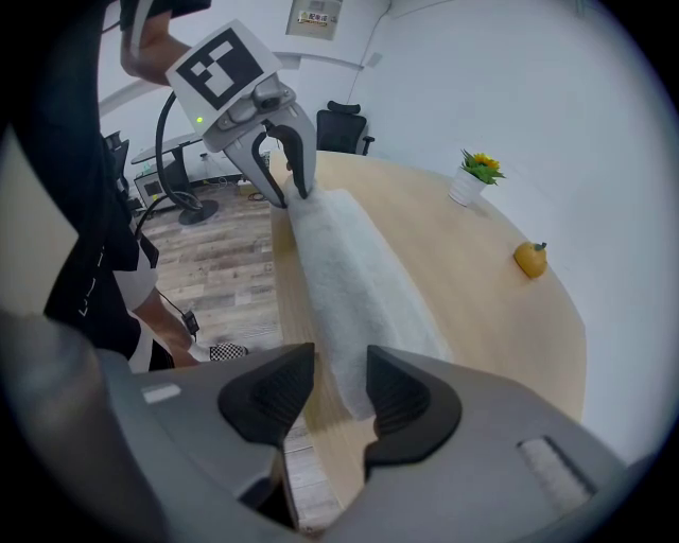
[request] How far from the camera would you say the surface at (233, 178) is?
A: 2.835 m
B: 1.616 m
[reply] B
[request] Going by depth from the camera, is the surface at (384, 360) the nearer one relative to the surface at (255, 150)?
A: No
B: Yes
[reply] B
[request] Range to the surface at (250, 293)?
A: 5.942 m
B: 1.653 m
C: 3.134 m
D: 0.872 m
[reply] D
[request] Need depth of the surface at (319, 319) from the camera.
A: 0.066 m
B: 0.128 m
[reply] B
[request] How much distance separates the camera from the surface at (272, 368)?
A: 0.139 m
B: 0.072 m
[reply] B
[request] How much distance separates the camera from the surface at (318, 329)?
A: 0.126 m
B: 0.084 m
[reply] A
